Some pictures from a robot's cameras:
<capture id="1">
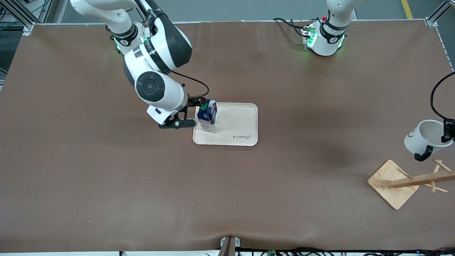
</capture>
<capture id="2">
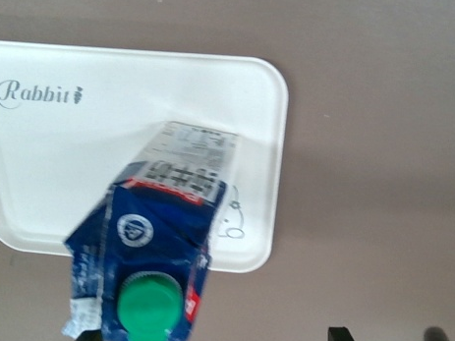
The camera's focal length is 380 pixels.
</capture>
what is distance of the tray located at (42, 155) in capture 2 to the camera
Around 38.7 cm.

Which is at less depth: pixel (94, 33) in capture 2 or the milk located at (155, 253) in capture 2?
The milk located at (155, 253) in capture 2.

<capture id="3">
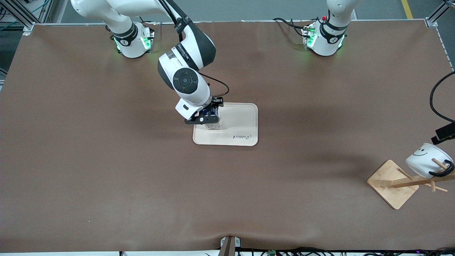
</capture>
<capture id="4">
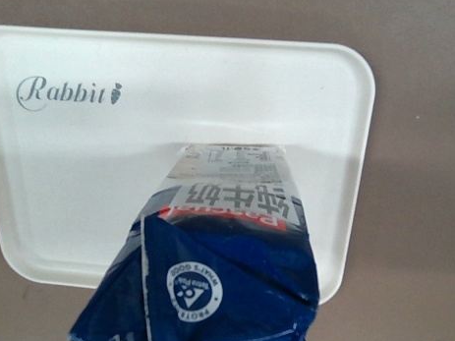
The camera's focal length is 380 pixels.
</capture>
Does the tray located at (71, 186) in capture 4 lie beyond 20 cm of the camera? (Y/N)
Y.

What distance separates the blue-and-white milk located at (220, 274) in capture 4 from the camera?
Around 11.0 cm.

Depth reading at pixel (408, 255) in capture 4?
Around 31.5 cm.

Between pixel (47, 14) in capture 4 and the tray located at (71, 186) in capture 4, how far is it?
Around 13.3 cm.

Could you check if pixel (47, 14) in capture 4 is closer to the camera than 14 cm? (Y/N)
N.

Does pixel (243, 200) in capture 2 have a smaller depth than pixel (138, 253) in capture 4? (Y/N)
N.

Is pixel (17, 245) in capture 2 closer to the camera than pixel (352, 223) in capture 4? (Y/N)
N.

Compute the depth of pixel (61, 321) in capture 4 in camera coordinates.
Around 37.7 cm.

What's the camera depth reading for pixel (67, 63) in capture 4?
Around 29.7 cm.

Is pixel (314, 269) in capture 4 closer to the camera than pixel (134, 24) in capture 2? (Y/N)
Y.

